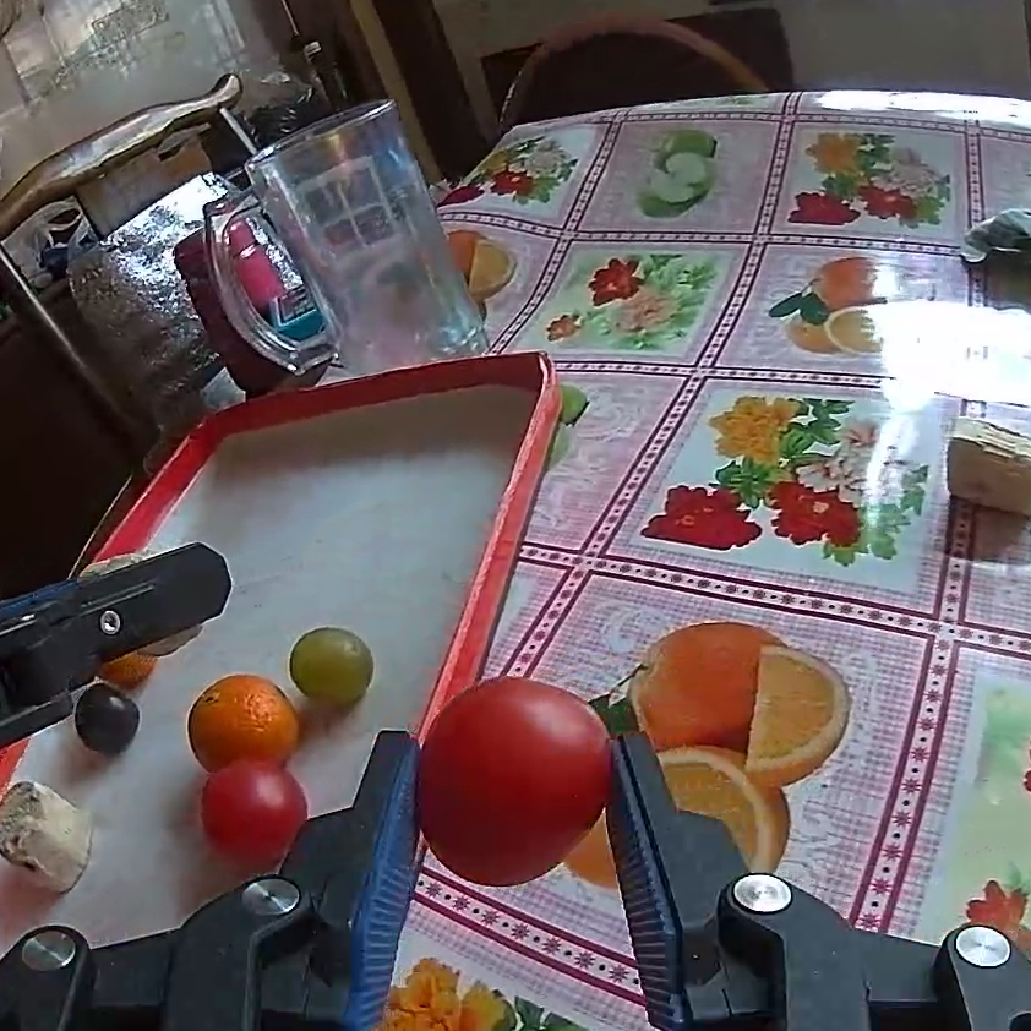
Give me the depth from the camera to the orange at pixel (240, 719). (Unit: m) It's about 0.219 m away.
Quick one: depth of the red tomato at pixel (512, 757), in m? Somewhere near 0.108 m.
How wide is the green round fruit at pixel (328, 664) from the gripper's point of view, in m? About 0.028 m.
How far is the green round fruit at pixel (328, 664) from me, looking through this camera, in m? The green round fruit at pixel (328, 664) sits about 0.235 m away.
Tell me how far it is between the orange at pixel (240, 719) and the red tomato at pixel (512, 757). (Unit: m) That's roughly 0.140 m.
